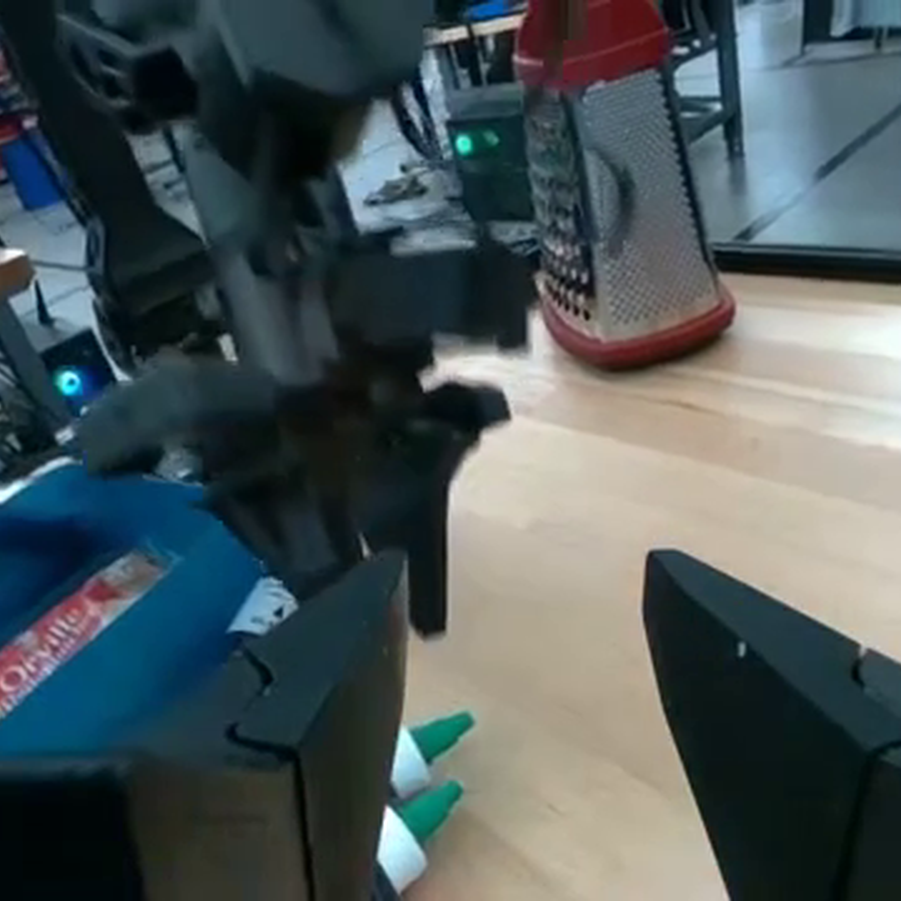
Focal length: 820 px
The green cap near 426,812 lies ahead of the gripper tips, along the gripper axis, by 13 cm.
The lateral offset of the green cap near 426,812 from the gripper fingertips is 2 cm to the left.
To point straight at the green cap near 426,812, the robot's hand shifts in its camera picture down.
